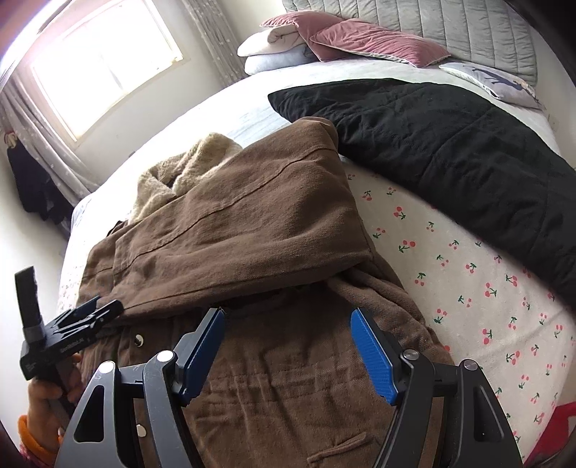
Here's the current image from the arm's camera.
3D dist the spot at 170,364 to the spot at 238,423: 0.107 meters
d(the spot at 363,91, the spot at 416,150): 0.227 meters
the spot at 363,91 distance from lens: 0.322 meters
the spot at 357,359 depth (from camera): 0.126 meters
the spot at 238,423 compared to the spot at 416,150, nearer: the spot at 238,423
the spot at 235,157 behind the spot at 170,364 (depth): 0.194 meters
